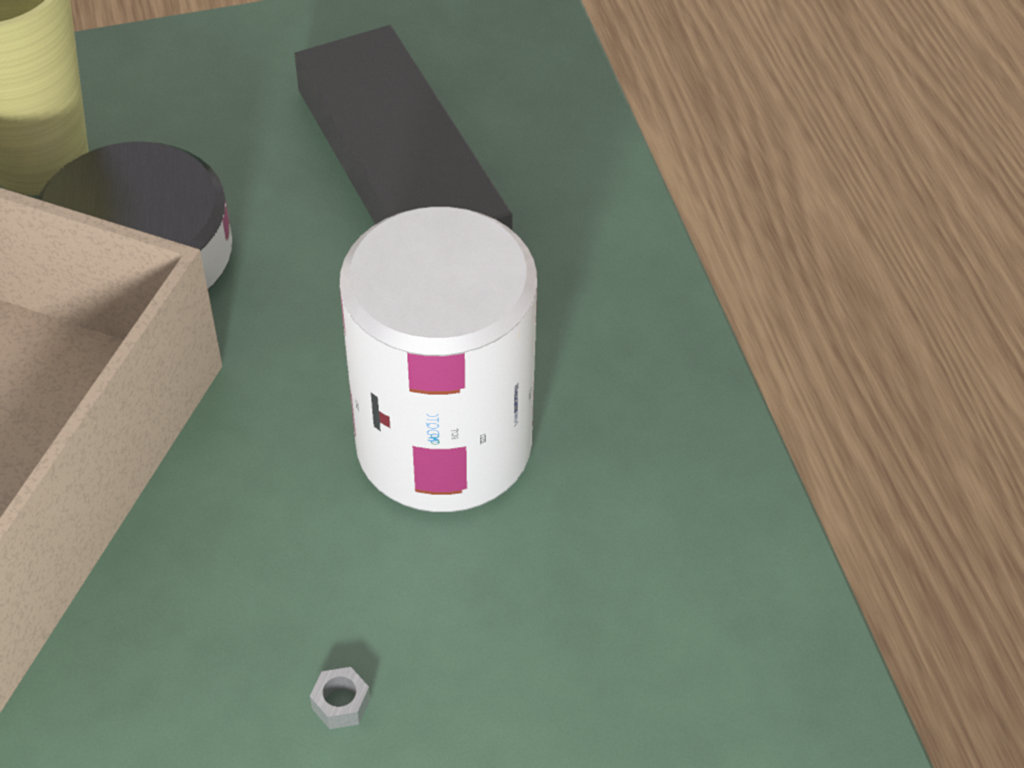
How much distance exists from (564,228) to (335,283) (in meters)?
0.11

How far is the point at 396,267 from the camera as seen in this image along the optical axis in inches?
25.44

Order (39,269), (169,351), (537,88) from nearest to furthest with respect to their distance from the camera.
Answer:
(169,351) → (39,269) → (537,88)

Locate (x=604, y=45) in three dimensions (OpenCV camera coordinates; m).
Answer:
(0.108, -0.397, 2.027)

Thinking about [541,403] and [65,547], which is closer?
[65,547]

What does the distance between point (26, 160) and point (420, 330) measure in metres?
0.27

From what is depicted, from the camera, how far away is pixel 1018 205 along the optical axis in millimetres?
1872

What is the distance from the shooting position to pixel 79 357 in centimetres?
75.5

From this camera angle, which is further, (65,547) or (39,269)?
(39,269)

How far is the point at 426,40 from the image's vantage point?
892 mm

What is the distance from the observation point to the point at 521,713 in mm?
654

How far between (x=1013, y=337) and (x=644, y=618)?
1.18 metres

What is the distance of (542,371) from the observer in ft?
2.48

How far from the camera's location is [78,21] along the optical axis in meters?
2.04

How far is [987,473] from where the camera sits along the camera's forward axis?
5.415ft

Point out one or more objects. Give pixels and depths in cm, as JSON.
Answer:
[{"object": "can", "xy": [440, 356], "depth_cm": 62.7}]

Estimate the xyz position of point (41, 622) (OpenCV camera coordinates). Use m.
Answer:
(-0.180, 0.091, 0.662)

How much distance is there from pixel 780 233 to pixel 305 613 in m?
1.25
